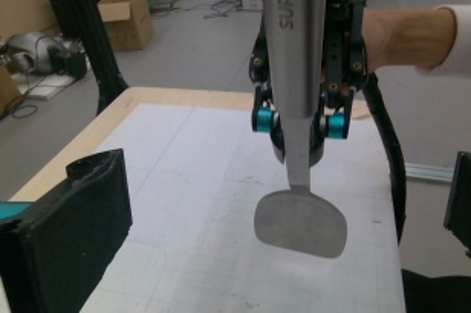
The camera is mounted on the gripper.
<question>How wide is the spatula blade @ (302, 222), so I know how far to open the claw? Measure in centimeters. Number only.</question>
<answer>8.6</answer>
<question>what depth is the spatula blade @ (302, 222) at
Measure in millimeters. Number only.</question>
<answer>310</answer>
